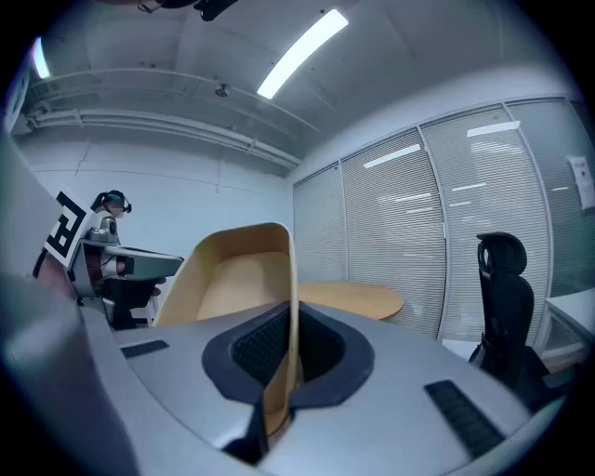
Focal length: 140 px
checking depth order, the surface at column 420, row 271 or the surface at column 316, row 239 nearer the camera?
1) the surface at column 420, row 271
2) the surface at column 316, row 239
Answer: 1
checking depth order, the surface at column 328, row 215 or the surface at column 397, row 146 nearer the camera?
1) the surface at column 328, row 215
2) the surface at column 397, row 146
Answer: 2
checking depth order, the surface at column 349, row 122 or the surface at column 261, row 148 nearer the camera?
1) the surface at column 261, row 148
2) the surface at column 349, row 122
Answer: 2
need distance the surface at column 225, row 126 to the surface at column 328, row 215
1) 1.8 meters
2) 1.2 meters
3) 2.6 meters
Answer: 3
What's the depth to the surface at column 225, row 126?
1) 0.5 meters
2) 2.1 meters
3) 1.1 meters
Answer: 2
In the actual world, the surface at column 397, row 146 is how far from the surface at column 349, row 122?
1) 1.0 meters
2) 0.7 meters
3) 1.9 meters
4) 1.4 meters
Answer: 1
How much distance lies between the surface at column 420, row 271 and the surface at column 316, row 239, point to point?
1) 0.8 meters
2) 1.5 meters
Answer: 2
